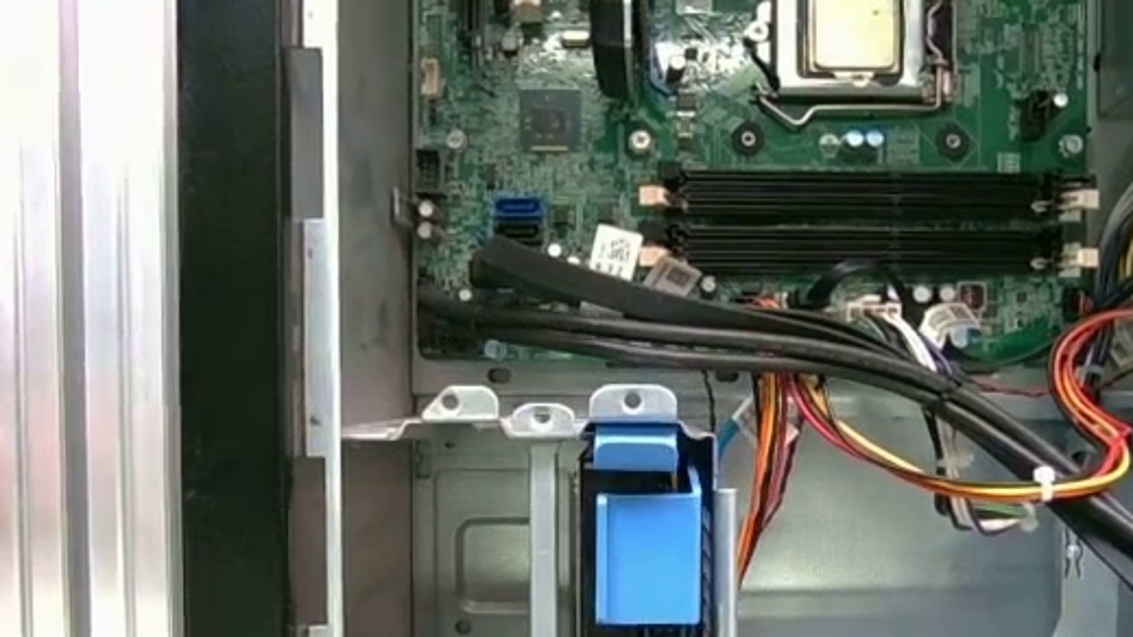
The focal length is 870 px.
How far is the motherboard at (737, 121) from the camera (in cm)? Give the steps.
Actual size ≈ 24.6 cm
Edges: (415, 121), (1088, 121)
Apparent size = 1088 - 415 = 673 px
Depth = focal length × actual size / apparent size = 870 × 24.6 / 673 = 31.8 cm
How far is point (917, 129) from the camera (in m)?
0.313
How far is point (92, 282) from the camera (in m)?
0.326
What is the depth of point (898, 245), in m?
0.307
